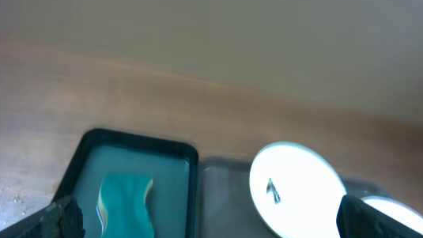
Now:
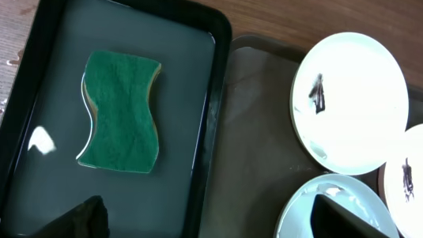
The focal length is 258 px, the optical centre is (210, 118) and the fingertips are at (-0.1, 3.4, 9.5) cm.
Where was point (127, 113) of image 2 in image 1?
[129, 213]
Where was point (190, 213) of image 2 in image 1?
out of view
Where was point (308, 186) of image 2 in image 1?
out of view
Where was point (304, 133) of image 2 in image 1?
[268, 219]
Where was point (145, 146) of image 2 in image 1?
[144, 236]
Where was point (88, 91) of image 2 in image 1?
[102, 201]
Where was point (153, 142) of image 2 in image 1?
[150, 233]
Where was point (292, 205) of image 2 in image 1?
out of view
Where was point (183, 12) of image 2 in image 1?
[165, 147]
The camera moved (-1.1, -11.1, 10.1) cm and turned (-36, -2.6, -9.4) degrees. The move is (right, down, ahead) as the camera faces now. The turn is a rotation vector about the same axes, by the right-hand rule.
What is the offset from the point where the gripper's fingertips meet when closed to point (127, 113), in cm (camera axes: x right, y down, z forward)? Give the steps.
Same point in image 1: (129, 213)
Lens distortion: small
Without the rotation = (129, 213) rotated by (36, 2.6, 9.4) degrees = (142, 32)
Parallax in y = 32 - 113 = -81 px
Pixels from centre = 32 - 118 = -86 px
Depth = (focal length × move down - pixels from centre × move ahead) / parallax = (258 × (-11.1) - (-86) × 10.1) / (-81) = (-2863.8 - (-868.6)) / (-81) = -1995.2 / (-81) = 24.6 cm
Right of the camera = (x - centre x) × depth / focal length = (127 - 210) × 24.6 / 258 = -7.9 cm
Down from the camera = (y - centre y) × depth / focal length = (113 - 118) × 24.6 / 258 = -0.5 cm
From the fingertips = (right, down, depth) - fingertips = (-7.9, -0.5, 24.6) - (-0.1, 3.4, 9.5) = (-7.8, -3.9, 15.1) cm
If I closed now, would that point be between the fingertips? no
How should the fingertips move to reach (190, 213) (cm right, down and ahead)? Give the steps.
Same point in image 1: out of view, so can't triangulate
Depth by eye ≈ 27.1 cm
Right of the camera = (x - centre x) × depth / focal length = (190 - 210) × 27.1 / 258 = -2.1 cm
Down from the camera = (y - centre y) × depth / focal length = (213 - 118) × 27.1 / 258 = 10.0 cm
From the fingertips = (right, down, depth) - fingertips = (-2.1, 10.0, 27.1) - (-0.1, 3.4, 9.5) = (-2.0, 6.6, 17.6) cm
If I closed now, would that point be between the fingertips? no
